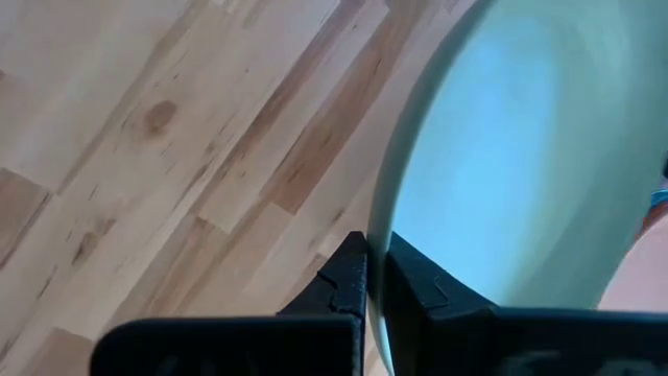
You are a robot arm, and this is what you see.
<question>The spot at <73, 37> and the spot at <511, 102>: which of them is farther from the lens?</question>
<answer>the spot at <73, 37></answer>
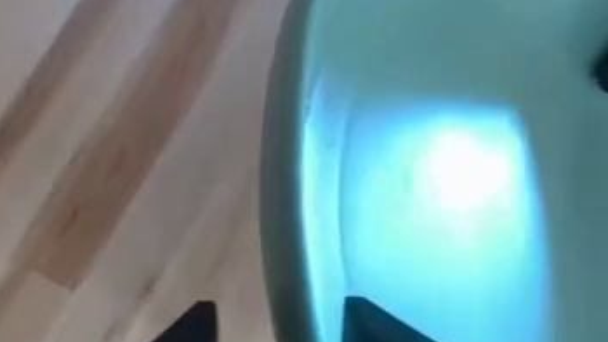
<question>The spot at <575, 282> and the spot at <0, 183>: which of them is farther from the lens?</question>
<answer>the spot at <0, 183></answer>
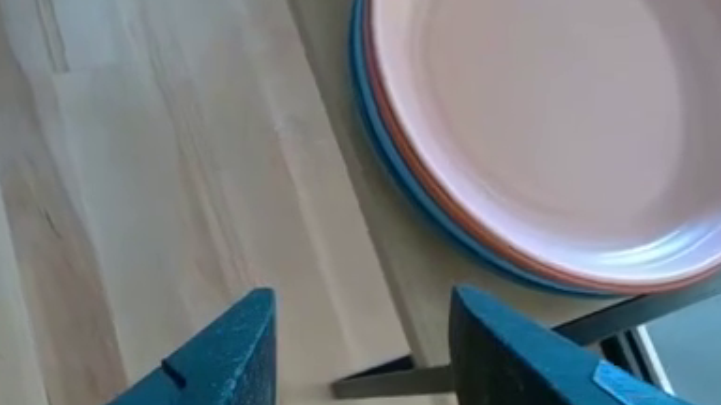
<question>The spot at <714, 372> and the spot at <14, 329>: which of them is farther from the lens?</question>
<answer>the spot at <714, 372></answer>
